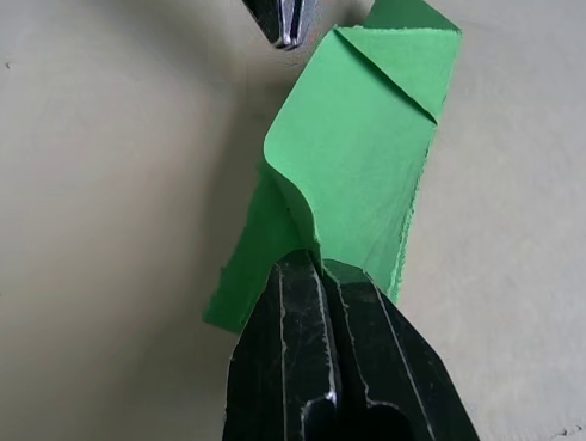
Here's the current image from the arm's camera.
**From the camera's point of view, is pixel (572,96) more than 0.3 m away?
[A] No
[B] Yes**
[A] No

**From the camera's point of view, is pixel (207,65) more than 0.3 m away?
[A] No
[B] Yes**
[A] No

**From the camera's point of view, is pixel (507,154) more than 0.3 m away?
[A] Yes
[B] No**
[B] No

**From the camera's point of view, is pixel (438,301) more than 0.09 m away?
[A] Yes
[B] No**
[A] Yes

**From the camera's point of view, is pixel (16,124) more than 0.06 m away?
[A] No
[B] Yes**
[B] Yes

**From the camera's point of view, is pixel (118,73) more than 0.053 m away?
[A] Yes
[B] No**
[A] Yes

